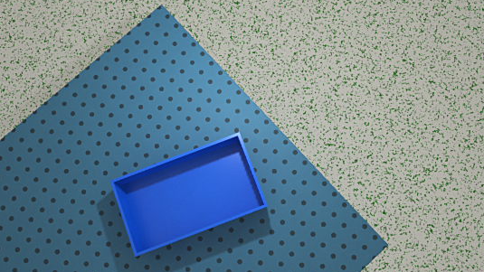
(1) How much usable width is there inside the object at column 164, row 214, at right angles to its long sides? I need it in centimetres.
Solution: About 20.1 cm
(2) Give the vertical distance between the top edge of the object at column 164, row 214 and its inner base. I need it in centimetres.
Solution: About 7.8 cm
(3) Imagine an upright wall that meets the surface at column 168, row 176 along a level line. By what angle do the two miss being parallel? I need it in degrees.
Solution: About 90 deg
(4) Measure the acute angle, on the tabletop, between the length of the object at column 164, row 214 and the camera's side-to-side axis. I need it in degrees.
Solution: About 21 deg
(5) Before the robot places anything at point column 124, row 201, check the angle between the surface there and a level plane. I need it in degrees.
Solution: About 88 deg
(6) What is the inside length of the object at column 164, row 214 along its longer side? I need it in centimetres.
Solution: About 36.0 cm
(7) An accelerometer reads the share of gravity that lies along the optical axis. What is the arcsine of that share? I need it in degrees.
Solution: About 78 deg
